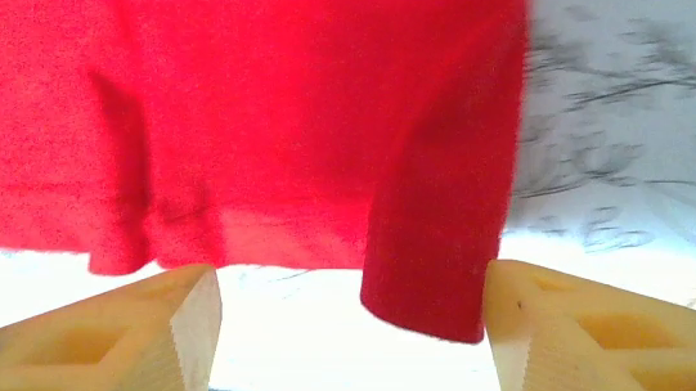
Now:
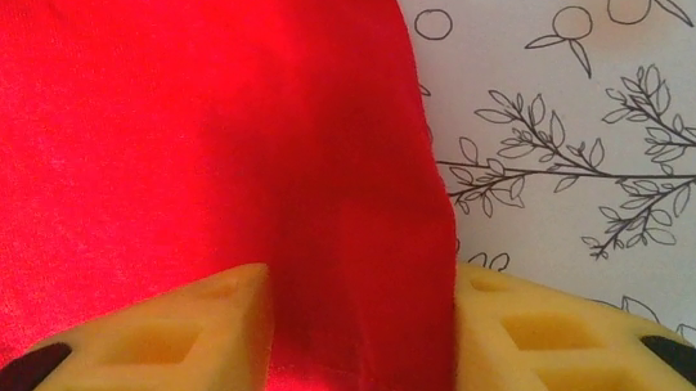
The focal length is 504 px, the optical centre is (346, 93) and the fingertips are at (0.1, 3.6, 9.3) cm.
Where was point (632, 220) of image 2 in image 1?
out of view
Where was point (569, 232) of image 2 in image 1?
[690, 130]
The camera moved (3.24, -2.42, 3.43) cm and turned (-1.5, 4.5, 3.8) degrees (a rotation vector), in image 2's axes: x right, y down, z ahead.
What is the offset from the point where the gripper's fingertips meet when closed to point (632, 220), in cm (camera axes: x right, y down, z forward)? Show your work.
Match in image 1: out of view, so can't triangulate
Estimated depth: about 8.7 cm
Right of the camera = (x - centre x) * depth / focal length = (632 - 346) * 8.7 / 504 = 4.9 cm
Down from the camera = (y - centre y) * depth / focal length = (220 - 93) * 8.7 / 504 = 2.2 cm
From the fingertips = (right, down, depth) - fingertips = (4.9, 2.2, 8.7) - (0.1, 3.6, 9.3) = (4.8, -1.4, -0.6) cm
If I closed now, would that point be between the fingertips? maybe
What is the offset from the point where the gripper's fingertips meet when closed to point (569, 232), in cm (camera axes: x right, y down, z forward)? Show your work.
Match in image 1: (690, 130)
Lens distortion: small
Without the rotation = (690, 130) rotated by (1.5, -4.5, -3.8) degrees = (636, 95)
Disparity in y = 95 - 232 = -137 px
Pixels from centre = 95 - 93 = 2 px
Depth = (focal length * move down - pixels from centre * move ahead) / disparity = (504 * (-2.42) - 2 * 3.43) / (-137) = (-1219.68 - 6.86) / (-137) = -1226.54 / (-137) = 9.0 cm
Right of the camera = (x - centre x) * depth / focal length = (569 - 346) * 9.0 / 504 = 4.0 cm
Down from the camera = (y - centre y) * depth / focal length = (232 - 93) * 9.0 / 504 = 2.5 cm
From the fingertips = (right, down, depth) - fingertips = (4.0, 2.5, 9.0) - (0.1, 3.6, 9.3) = (3.9, -1.1, -0.3) cm
If I closed now, would that point be between the fingertips? maybe
